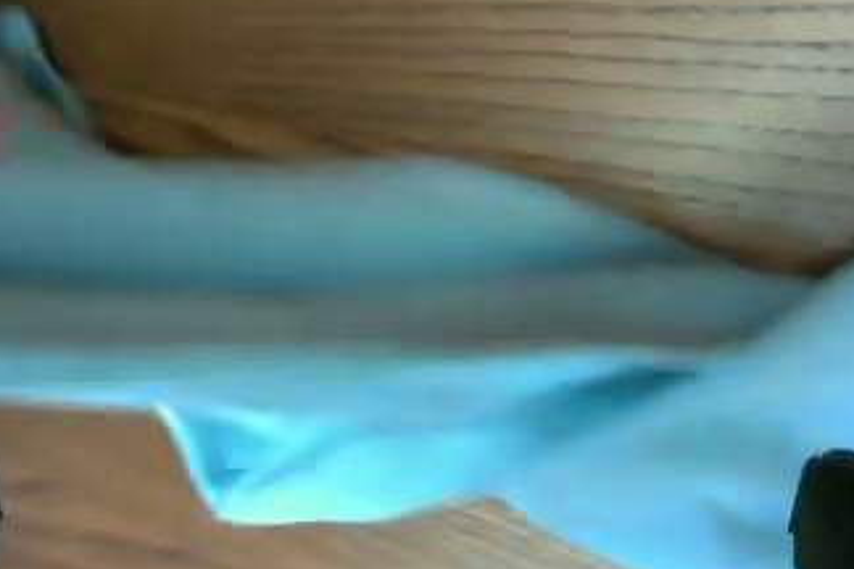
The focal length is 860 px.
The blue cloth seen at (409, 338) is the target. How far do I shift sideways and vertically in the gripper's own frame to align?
Right: 4 mm and down: 62 mm
